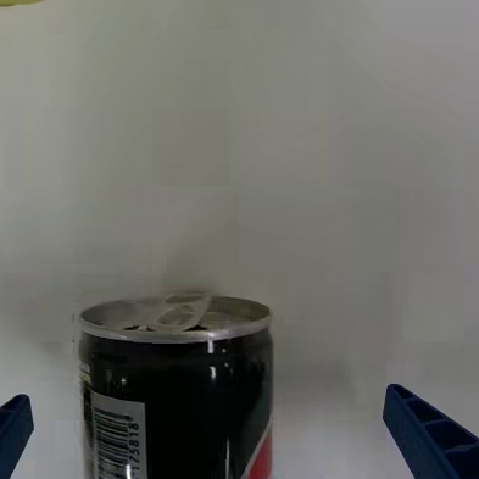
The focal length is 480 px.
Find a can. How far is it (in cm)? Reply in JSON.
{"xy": [177, 419], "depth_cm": 10.7}
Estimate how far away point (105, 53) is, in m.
0.153
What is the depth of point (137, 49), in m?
0.151
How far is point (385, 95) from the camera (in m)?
0.140
